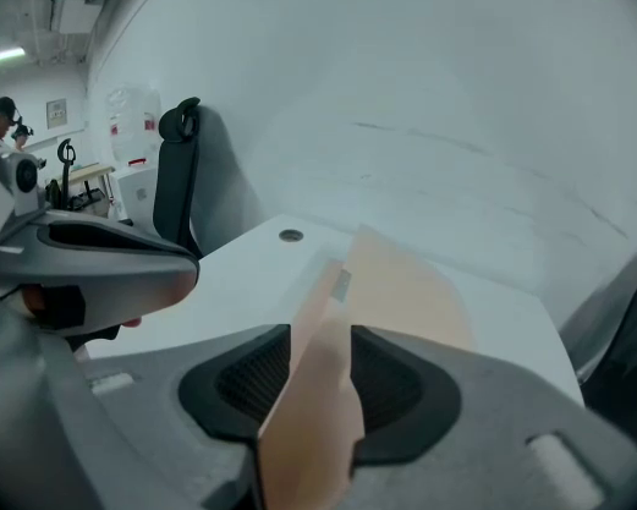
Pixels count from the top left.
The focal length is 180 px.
Looking through the camera, point (170, 236) is about 624 mm away.
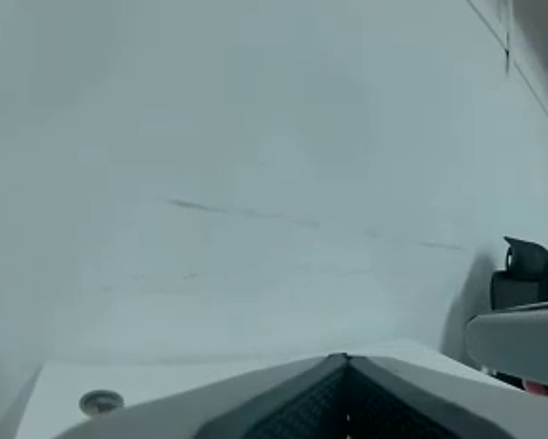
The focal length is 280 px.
Looking through the camera, point (319, 237) is about 650 mm away.
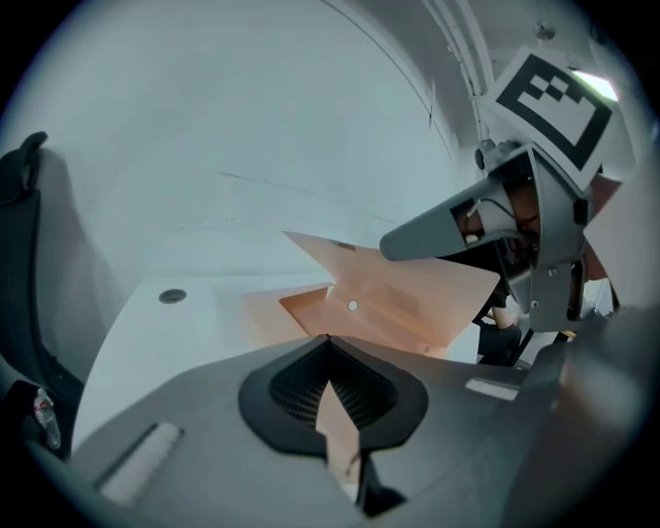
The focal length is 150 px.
Looking through the camera, point (352, 158) is about 609 mm away.
